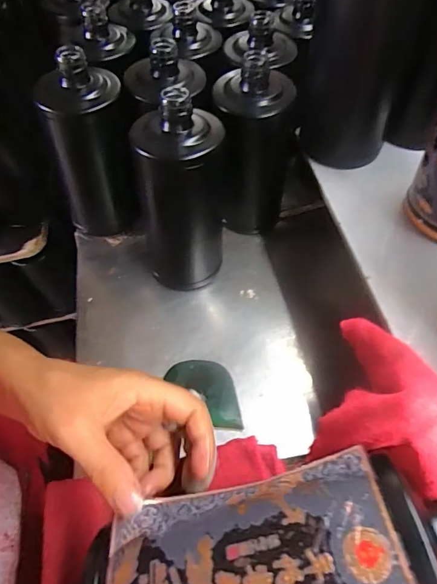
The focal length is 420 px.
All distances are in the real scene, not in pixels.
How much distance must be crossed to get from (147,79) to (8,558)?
381mm

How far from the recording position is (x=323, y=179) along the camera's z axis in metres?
0.384

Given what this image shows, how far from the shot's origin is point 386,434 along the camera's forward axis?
24.6 cm

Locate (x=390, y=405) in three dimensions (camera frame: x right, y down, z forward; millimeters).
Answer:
(99, 63, 250)

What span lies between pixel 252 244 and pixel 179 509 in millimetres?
309

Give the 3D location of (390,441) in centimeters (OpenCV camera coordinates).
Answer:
(9.5, 8.1, 24.4)

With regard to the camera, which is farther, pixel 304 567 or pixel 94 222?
pixel 94 222

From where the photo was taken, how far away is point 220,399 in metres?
0.384

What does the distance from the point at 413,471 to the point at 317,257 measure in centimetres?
31.0

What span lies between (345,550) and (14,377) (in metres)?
0.207

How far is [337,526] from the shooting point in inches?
8.02

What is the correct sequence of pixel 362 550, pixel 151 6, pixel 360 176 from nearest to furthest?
pixel 362 550 < pixel 360 176 < pixel 151 6

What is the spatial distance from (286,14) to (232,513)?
48.6 centimetres

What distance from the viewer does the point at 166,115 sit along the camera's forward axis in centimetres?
31.9

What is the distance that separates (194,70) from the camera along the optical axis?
15.61 inches

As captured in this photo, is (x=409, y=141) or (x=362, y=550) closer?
(x=362, y=550)

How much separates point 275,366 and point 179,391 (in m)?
0.146

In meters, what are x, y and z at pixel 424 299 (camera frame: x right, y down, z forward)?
(0.151, 0.003, 0.309)

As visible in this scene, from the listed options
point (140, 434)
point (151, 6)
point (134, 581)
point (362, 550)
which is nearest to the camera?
point (362, 550)

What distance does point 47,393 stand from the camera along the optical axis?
0.257 m

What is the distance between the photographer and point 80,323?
436 mm

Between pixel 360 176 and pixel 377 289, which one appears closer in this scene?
pixel 377 289

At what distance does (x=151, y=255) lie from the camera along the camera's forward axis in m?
0.475
